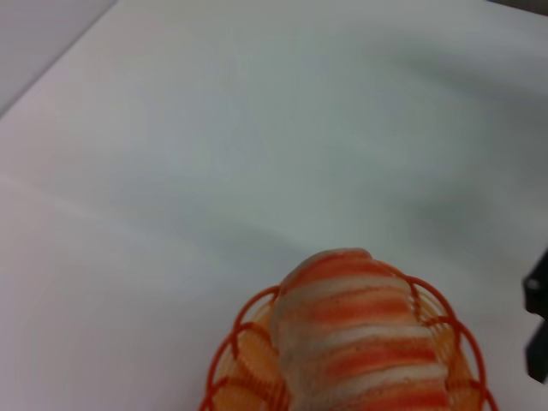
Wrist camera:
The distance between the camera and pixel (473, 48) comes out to 514 mm.
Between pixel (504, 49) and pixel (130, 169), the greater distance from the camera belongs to pixel (504, 49).
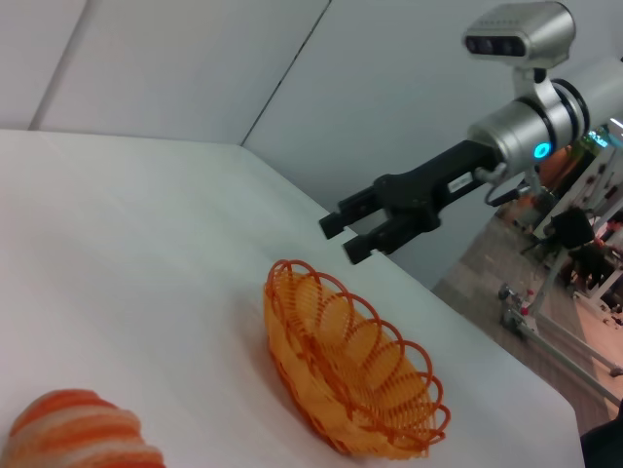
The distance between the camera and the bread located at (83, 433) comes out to 220 mm.
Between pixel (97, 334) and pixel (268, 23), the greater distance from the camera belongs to pixel (268, 23).
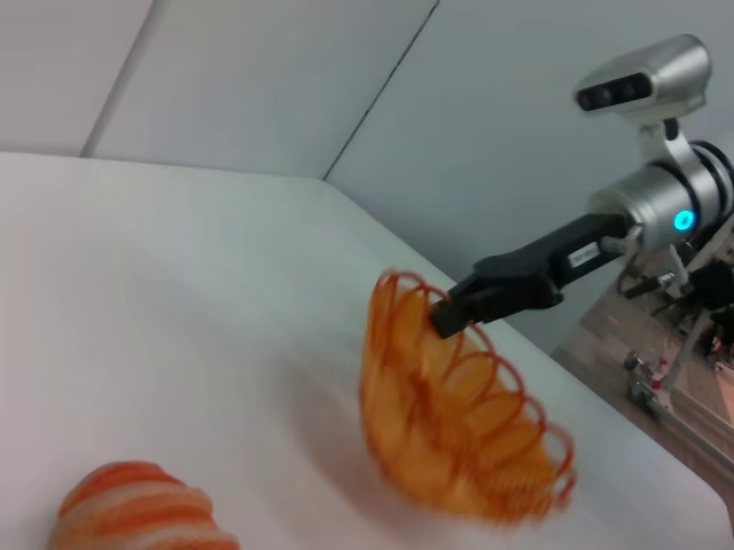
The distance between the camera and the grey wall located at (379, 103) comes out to 869 mm.
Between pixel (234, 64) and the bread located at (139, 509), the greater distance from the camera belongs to pixel (234, 64).
